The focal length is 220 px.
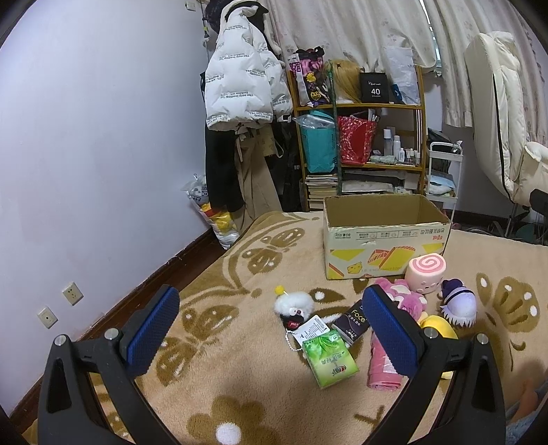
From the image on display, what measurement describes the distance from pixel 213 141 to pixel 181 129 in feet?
0.916

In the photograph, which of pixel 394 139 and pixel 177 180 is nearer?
pixel 394 139

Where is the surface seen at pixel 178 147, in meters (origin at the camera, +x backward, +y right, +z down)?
(-1.115, -0.552, -0.435)

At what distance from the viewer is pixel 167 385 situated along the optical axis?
22.8 centimetres

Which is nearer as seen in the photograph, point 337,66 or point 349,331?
point 349,331

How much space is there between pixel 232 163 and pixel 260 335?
941mm

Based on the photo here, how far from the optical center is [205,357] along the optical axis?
27.2cm

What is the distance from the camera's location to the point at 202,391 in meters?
0.225

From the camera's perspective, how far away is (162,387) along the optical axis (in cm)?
22.5

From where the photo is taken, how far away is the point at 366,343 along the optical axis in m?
0.267

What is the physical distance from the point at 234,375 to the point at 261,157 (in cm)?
106.9

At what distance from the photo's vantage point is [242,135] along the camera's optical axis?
104.6cm

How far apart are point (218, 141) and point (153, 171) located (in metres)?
0.384

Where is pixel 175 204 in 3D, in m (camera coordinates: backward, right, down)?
(-1.163, -0.570, -0.103)

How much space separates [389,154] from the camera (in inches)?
40.70

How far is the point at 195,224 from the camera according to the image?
4.321 feet

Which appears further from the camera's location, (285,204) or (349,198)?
(285,204)
